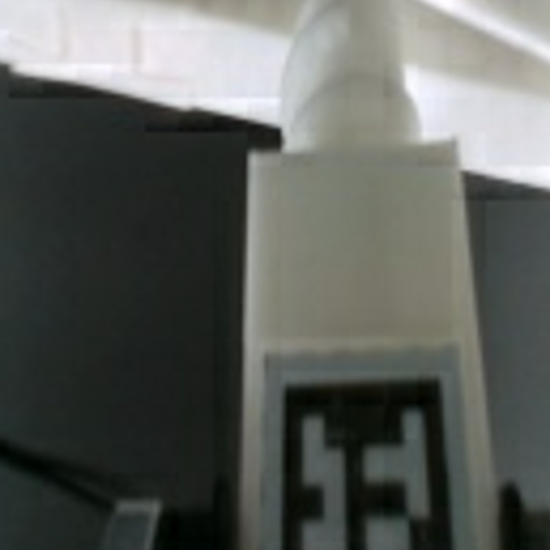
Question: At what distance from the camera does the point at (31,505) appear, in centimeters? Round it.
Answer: Looking through the camera, the point at (31,505) is about 37 centimeters away.

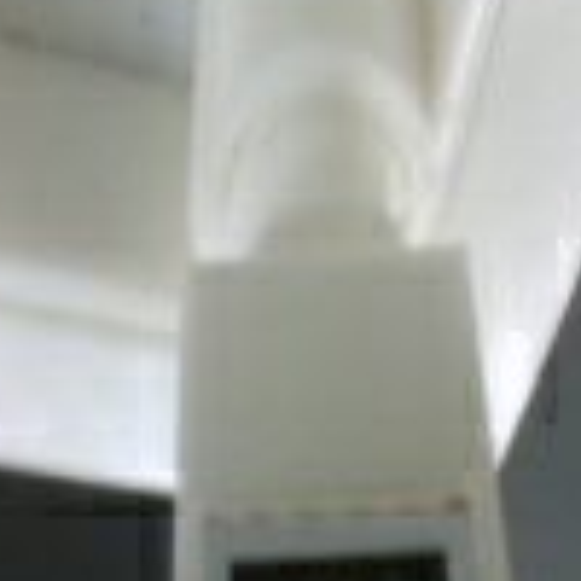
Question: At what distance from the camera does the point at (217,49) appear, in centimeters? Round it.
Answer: Looking through the camera, the point at (217,49) is about 12 centimeters away.

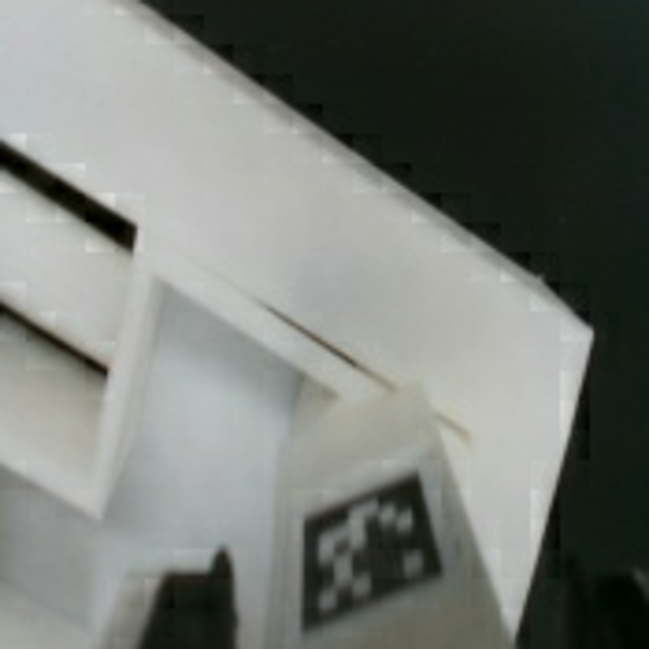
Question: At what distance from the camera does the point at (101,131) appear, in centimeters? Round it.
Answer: Looking through the camera, the point at (101,131) is about 11 centimeters away.

